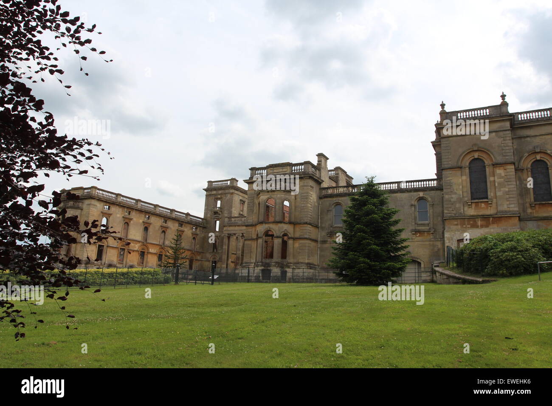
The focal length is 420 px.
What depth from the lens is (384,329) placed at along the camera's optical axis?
10.9 metres

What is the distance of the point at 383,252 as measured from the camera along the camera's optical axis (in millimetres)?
25391

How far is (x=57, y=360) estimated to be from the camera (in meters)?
9.13

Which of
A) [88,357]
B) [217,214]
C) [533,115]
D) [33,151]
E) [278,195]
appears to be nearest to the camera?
[33,151]

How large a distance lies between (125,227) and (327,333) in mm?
42405

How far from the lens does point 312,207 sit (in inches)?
1666

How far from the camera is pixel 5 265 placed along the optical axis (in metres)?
4.45

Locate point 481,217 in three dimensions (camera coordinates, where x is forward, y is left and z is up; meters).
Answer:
(33.50, -16.52, -1.14)

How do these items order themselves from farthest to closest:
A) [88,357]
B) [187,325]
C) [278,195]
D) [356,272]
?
[278,195]
[356,272]
[187,325]
[88,357]

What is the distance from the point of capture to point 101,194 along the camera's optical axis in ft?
150

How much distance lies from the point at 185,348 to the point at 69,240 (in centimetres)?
614

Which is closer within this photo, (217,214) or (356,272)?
(356,272)

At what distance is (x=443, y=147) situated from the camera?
36.0 meters

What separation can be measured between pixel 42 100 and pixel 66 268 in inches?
81.6

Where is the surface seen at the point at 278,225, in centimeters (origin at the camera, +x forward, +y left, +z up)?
(4122, -23, -225)

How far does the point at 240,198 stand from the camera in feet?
205

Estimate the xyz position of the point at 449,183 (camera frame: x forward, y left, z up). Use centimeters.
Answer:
(3519, -1466, 163)

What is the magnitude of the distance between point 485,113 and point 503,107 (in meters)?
1.36

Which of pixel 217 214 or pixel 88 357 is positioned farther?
pixel 217 214

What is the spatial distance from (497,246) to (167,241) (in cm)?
4100

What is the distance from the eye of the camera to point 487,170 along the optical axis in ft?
113

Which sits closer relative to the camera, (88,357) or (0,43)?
(0,43)
